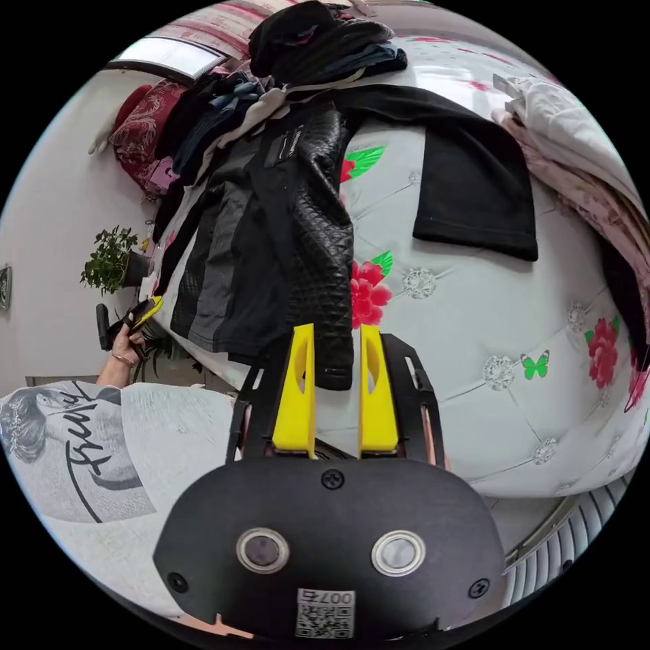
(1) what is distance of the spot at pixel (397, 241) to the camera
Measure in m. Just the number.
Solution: 0.213
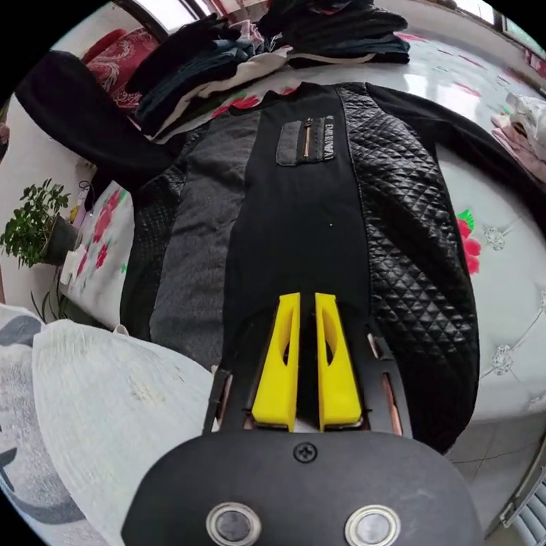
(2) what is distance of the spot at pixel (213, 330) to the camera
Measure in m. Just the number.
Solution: 0.246
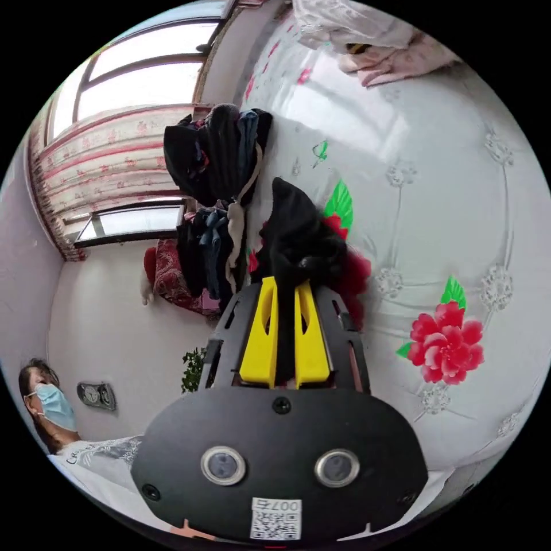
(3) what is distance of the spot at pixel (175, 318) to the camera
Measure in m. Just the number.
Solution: 1.612
